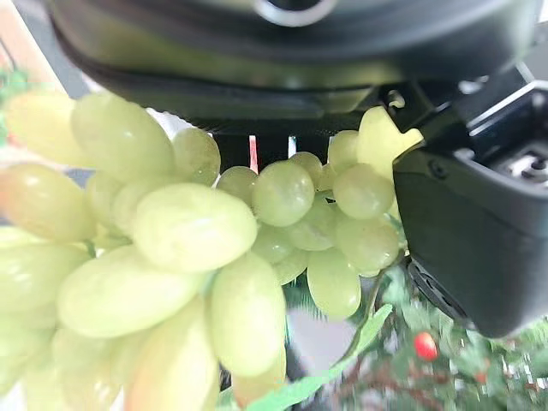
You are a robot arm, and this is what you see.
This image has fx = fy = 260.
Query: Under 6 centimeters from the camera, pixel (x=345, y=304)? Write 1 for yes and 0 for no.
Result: 0
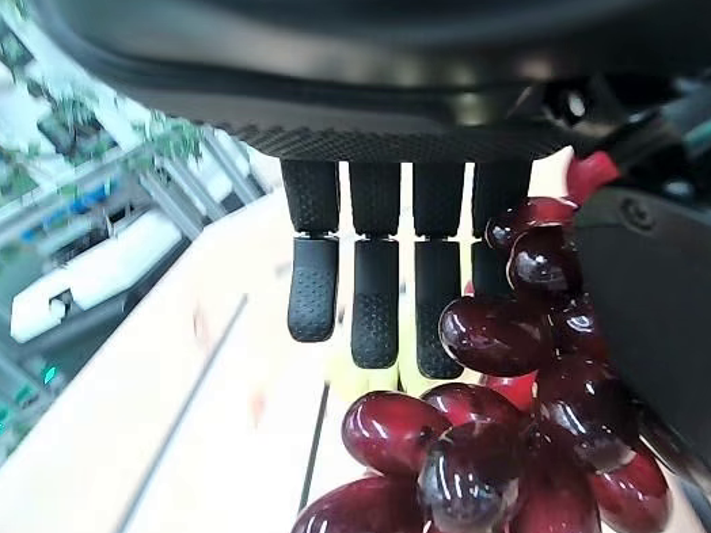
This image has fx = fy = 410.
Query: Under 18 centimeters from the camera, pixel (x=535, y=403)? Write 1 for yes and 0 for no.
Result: 1
